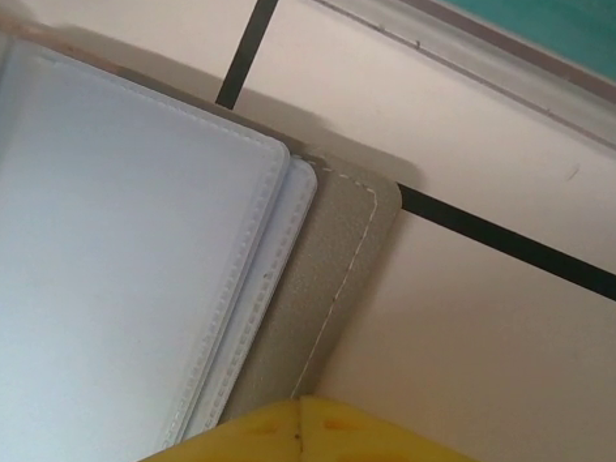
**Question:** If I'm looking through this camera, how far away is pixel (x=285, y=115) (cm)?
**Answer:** 9.7cm

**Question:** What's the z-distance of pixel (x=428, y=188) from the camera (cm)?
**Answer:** 9.2cm

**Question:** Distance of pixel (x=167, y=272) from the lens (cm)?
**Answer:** 8.9cm

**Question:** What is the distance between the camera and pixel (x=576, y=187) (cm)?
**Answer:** 8.7cm

